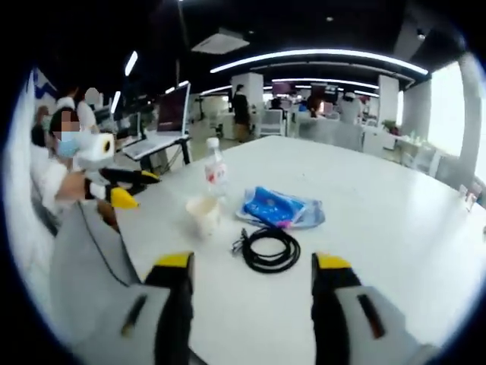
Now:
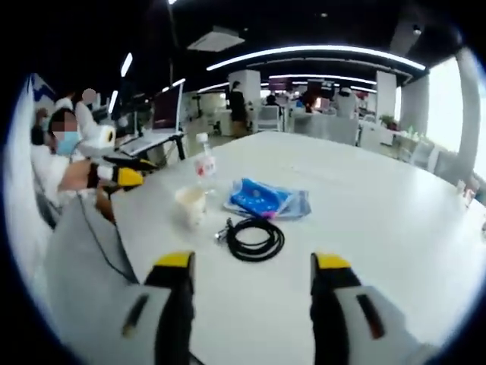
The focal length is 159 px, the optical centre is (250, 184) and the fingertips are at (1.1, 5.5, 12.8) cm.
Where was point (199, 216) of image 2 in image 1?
[212, 227]
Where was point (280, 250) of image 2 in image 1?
[296, 262]
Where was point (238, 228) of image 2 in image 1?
[252, 238]
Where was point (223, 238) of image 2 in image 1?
[238, 249]
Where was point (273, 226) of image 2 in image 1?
[289, 237]
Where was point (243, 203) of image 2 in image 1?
[256, 212]
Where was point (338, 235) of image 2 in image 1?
[350, 244]
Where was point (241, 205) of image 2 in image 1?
[254, 214]
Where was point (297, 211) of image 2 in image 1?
[311, 221]
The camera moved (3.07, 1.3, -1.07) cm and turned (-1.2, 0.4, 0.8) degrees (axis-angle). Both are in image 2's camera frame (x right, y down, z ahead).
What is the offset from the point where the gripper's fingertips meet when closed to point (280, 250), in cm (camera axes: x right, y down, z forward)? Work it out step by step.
Match in image 1: (296, 262)
Lens distortion: too large to triangulate
Estimated depth ≈ 27.6 cm
Right of the camera ≈ 5.6 cm
Down from the camera ≈ 12.4 cm
Offset = (right, down, depth) − fingertips = (5.6, 12.4, 27.6) − (1.1, 5.5, 12.8) = (4.5, 6.9, 14.8) cm
Between the fingers? no
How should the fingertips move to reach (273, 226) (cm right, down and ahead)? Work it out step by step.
Match in image 1: (289, 237)
Lens distortion: too large to triangulate
Estimated depth ≈ 32.5 cm
Right of the camera ≈ 4.9 cm
Down from the camera ≈ 9.0 cm
Offset = (right, down, depth) − fingertips = (4.9, 9.0, 32.5) − (1.1, 5.5, 12.8) = (3.8, 3.5, 19.7) cm
Between the fingers? no
